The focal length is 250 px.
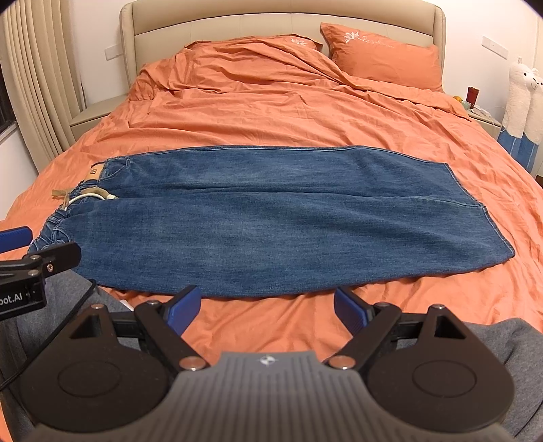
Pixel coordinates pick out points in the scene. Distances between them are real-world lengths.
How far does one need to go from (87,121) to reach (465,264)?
1.804 m

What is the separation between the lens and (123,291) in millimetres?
309

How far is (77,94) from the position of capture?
1192 mm

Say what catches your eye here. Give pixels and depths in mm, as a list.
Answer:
- bed (272, 112): 715 mm
- beige headboard (278, 15): 995 mm

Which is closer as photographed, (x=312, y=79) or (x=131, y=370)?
(x=131, y=370)

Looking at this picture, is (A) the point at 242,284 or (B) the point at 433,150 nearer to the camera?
(A) the point at 242,284

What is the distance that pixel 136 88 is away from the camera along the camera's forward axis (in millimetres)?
980

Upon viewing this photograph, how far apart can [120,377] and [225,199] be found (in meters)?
0.385

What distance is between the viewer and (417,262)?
0.331m

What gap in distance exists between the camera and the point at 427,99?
866mm

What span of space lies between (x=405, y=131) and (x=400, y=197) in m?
0.352

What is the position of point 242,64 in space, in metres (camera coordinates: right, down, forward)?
(-0.113, -0.701, 0.909)

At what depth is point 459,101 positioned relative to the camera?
1.143 meters

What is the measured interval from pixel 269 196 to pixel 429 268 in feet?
0.910

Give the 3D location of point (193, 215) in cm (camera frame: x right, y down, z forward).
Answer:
(-12.3, -2.2, 39.5)

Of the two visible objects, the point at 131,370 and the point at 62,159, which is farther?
the point at 62,159

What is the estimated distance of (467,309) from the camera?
27.3cm

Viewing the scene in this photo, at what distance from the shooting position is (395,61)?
3.050ft
